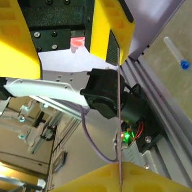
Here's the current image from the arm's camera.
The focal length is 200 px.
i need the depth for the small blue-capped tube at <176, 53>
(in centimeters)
44
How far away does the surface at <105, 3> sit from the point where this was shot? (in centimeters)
16
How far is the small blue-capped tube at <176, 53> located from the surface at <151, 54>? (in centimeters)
14
